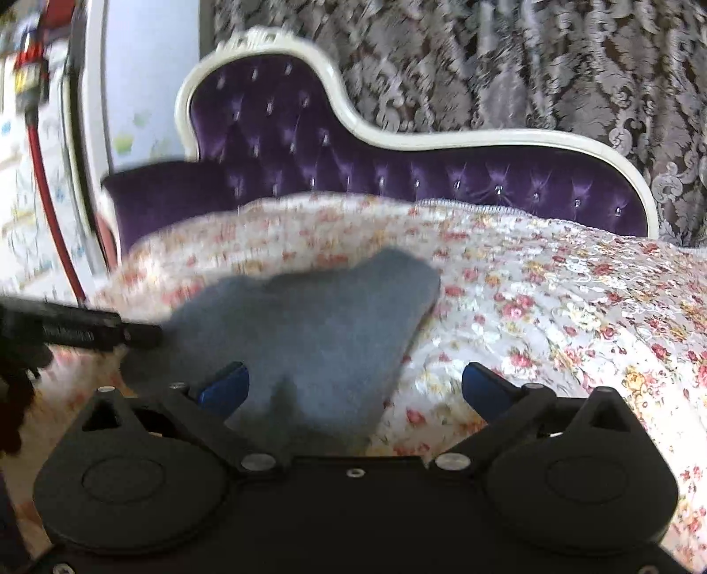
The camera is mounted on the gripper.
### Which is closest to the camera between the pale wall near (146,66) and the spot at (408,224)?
The spot at (408,224)

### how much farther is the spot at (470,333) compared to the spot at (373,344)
About 0.067 metres

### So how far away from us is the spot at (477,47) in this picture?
About 0.517 metres

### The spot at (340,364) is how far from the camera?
About 0.187 metres

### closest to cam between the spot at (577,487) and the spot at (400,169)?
The spot at (577,487)

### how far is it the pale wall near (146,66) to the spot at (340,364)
About 1.028 metres

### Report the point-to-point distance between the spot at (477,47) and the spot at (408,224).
About 0.428 metres

